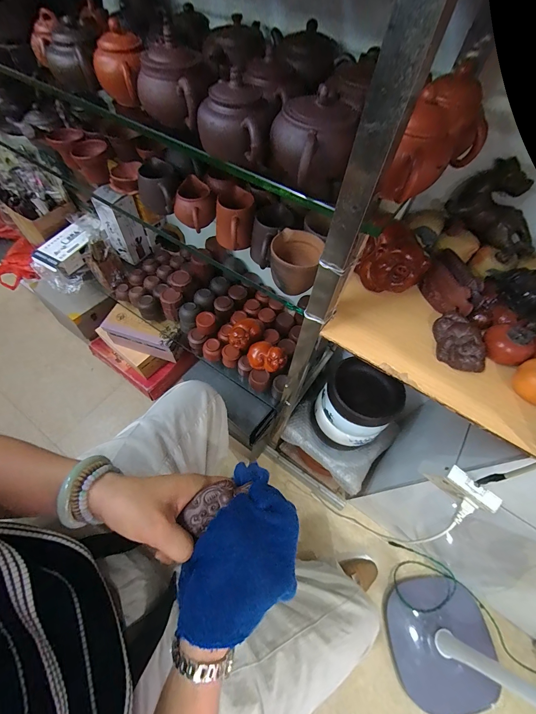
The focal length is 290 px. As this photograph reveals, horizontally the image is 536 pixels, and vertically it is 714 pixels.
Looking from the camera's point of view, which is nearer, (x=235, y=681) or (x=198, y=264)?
(x=235, y=681)

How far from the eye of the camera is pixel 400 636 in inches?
32.76

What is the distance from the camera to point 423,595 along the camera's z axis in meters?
0.877

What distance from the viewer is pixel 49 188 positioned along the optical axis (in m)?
0.888

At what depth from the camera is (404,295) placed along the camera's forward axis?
0.500m

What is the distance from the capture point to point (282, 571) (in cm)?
22.8

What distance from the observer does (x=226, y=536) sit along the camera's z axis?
0.740ft

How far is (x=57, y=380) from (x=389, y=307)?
132.6cm

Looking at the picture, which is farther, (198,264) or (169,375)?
(169,375)

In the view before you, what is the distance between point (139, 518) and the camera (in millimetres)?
231

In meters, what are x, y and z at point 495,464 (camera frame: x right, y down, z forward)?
(0.332, 0.161, 0.431)

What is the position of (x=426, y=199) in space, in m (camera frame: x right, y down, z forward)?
(0.275, -0.273, 0.527)

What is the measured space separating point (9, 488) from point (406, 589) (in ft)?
3.608

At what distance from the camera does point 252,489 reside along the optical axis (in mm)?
265

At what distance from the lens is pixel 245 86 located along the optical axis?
34.4cm

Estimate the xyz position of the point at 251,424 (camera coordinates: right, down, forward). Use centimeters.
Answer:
(-5.5, 20.8, 85.0)

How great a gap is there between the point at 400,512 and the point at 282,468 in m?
0.415

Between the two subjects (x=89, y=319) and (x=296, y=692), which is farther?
(x=89, y=319)

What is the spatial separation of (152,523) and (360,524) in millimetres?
968

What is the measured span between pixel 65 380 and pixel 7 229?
66.8cm

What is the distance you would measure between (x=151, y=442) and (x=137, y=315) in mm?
550
